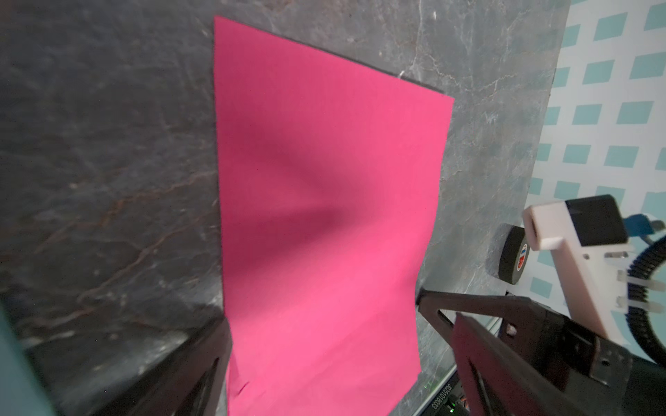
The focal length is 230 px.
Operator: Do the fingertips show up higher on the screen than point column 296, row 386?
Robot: Yep
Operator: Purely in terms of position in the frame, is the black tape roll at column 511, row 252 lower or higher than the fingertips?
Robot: Higher
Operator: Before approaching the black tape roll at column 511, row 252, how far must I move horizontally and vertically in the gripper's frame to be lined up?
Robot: 267 millimeters to the right; 135 millimeters down
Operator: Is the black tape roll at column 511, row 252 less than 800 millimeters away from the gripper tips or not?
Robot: Yep
